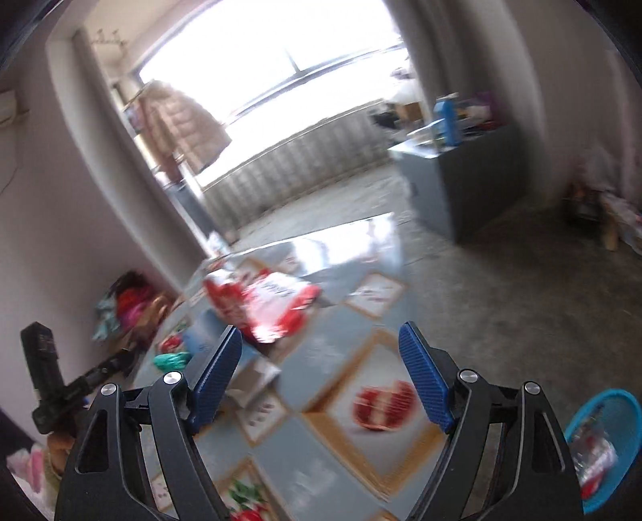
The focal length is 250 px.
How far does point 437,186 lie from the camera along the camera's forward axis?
838 millimetres

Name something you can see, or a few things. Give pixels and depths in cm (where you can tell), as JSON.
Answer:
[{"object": "blue basket", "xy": [602, 445]}, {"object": "red packet", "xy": [265, 305], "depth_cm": 39.7}]

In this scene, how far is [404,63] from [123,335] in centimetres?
242.8

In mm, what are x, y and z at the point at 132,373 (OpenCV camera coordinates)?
(-1107, 648, 1058)

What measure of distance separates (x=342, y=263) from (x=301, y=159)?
211.0 centimetres

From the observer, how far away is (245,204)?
2.55m

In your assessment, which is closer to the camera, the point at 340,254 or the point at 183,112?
the point at 340,254

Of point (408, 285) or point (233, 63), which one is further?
point (233, 63)

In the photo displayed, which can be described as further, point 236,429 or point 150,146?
point 150,146

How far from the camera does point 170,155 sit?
160.1 cm

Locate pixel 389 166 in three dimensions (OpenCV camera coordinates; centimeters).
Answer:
(63.5, -89.0, 204.4)

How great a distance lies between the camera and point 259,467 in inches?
7.16

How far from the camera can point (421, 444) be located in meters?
0.15

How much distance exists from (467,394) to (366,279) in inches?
10.74

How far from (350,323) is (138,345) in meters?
1.42

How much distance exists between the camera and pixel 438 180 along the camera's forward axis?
2.617 ft

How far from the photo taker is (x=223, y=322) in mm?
320

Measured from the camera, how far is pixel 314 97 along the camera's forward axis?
6.081 ft
